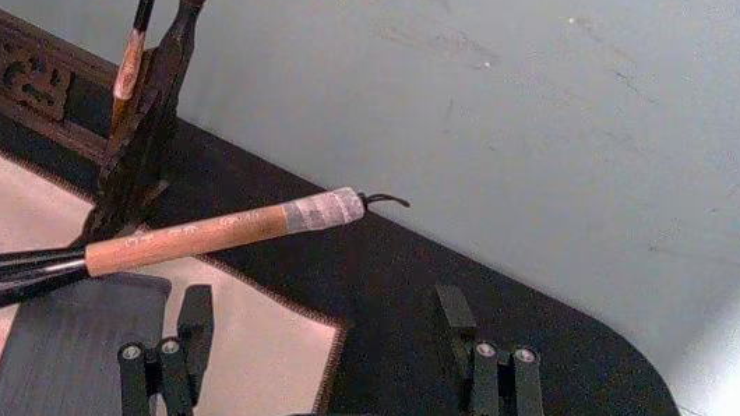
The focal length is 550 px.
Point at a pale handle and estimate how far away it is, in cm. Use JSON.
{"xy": [334, 208], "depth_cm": 22.8}
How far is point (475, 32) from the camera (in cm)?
40.6
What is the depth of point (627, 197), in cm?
41.6
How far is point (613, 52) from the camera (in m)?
0.38
